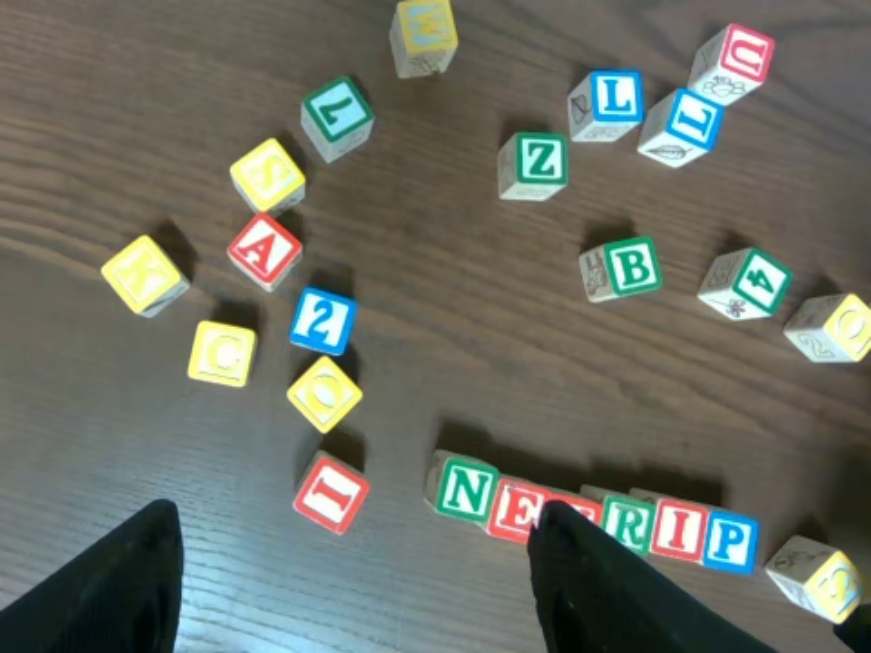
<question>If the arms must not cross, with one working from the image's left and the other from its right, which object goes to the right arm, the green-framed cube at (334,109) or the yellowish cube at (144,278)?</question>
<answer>the green-framed cube</answer>
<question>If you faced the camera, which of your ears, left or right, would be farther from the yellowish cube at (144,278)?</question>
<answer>left</answer>
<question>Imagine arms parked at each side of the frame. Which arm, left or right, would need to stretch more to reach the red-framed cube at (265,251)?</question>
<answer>right</answer>
